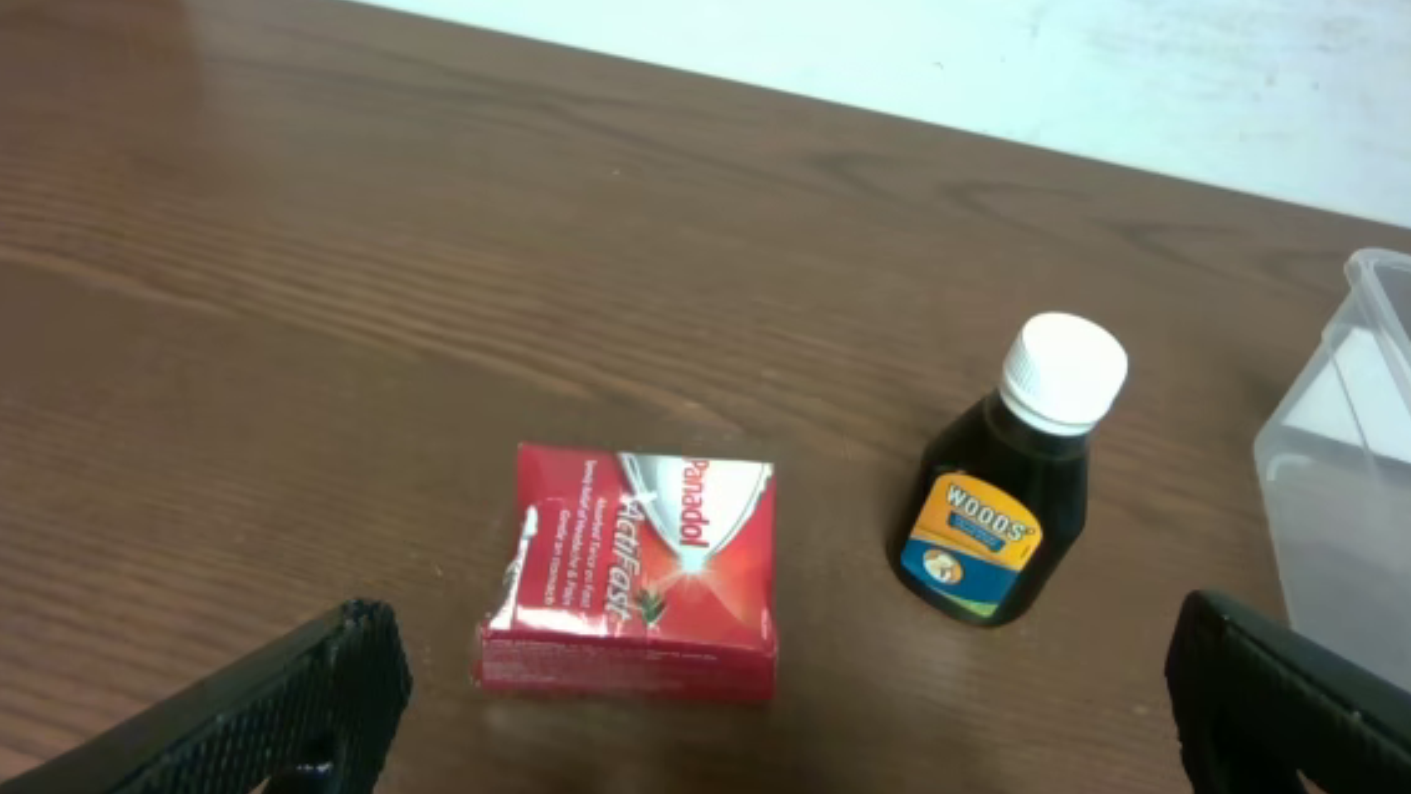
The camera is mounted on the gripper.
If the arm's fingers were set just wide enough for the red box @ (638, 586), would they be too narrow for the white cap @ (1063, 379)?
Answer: no
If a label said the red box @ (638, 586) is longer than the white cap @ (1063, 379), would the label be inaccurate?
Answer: no
